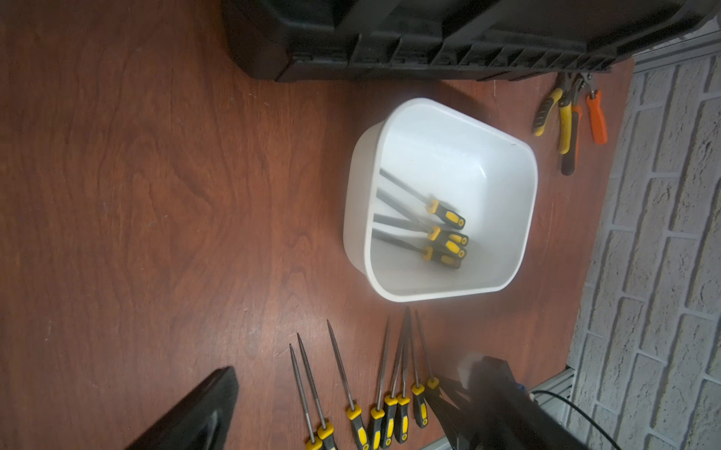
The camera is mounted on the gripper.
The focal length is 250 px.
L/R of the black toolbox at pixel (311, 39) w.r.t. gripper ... left
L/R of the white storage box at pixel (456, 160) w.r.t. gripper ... right
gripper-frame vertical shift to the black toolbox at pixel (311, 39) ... up by 0.109 meters
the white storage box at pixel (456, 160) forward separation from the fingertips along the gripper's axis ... 0.266 meters
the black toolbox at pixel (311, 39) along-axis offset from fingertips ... 0.079 meters
